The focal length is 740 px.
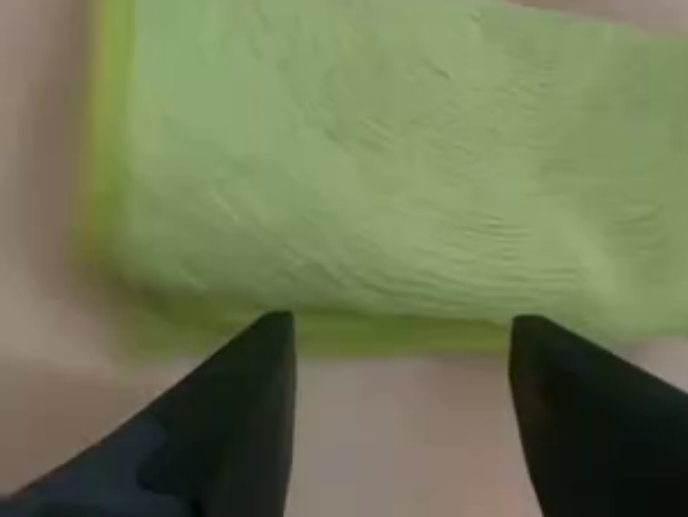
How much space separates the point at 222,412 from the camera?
7.6cm

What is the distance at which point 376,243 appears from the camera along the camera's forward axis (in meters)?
0.141

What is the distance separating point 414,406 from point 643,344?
77 mm

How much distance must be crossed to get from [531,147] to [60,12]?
0.347 feet

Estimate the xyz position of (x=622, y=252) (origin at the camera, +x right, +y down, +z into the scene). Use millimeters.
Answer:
(63, -1, 169)

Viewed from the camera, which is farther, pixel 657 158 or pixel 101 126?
pixel 657 158

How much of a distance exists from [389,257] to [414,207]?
1.4 cm

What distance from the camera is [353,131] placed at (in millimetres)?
148

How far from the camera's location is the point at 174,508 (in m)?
0.061

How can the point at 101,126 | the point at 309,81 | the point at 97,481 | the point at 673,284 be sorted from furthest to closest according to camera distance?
1. the point at 673,284
2. the point at 309,81
3. the point at 101,126
4. the point at 97,481

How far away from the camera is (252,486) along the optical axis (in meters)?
0.082

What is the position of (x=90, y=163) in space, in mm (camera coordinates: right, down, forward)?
(-42, -16, 121)

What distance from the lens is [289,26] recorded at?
0.478ft

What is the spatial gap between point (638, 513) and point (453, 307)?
0.076 meters

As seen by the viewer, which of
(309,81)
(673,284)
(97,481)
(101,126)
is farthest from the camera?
(673,284)

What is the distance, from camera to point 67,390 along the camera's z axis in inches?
5.23

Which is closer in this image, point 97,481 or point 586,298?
point 97,481

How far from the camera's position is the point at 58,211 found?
138 mm

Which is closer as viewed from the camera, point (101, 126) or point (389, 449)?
point (101, 126)

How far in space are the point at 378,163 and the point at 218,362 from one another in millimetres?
71

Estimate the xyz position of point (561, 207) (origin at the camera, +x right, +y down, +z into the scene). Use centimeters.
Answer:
(4.8, -1.2, 16.6)

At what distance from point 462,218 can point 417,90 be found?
3.0 cm

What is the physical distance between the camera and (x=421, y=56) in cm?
16.2
